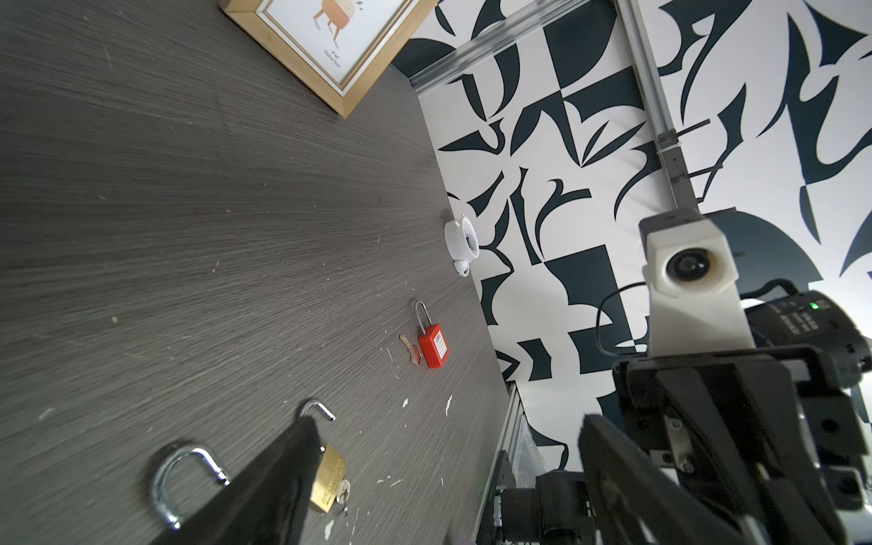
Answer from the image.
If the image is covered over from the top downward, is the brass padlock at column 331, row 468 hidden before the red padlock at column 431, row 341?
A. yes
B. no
B. no
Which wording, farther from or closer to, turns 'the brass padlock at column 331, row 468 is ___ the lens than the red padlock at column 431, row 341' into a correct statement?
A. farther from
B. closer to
B. closer to
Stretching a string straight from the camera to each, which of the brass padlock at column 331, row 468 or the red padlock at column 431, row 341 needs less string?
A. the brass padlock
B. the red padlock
A. the brass padlock
